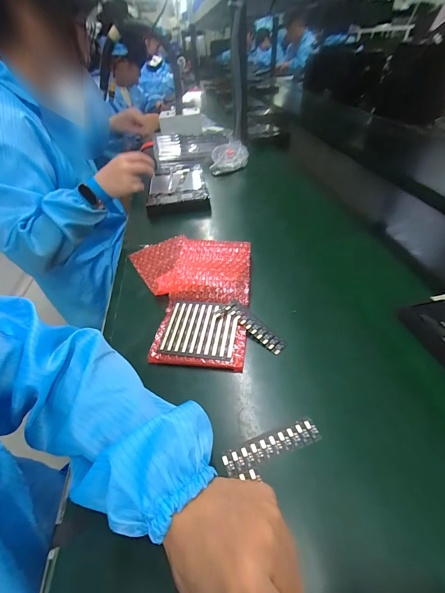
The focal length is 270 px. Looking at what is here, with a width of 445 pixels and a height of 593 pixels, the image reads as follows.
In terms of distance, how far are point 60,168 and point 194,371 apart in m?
0.512

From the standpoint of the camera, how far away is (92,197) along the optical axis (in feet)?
1.696

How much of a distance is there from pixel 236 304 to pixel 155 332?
0.120 m

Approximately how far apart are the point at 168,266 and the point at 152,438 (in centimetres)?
32.9

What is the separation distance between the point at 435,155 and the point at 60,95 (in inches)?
45.74

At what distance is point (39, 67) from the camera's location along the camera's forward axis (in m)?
0.512

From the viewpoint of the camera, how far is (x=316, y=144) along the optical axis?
1043mm

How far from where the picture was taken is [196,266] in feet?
1.416

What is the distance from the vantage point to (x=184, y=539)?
0.176m

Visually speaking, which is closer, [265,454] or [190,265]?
[265,454]

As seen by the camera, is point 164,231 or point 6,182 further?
point 164,231

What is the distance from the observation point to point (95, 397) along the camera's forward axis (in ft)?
0.810

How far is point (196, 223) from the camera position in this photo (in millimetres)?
633

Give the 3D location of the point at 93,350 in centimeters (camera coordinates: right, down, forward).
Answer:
(-13.5, 5.6, 27.9)

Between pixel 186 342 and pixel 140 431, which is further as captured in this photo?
pixel 186 342

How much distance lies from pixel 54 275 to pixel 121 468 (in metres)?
0.612

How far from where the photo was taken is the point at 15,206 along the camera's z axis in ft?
1.614

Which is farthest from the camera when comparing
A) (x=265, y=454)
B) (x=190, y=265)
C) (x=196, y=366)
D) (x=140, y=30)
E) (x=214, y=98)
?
(x=214, y=98)

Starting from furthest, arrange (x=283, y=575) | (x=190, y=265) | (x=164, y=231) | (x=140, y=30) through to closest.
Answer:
(x=140, y=30) > (x=164, y=231) > (x=190, y=265) > (x=283, y=575)

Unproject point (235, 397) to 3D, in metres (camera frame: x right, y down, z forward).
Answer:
(0.015, 0.116, 0.306)

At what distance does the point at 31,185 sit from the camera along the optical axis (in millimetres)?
508

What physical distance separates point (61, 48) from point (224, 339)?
0.605 meters

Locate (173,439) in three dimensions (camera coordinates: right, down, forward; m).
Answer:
(-0.039, 0.113, 0.210)
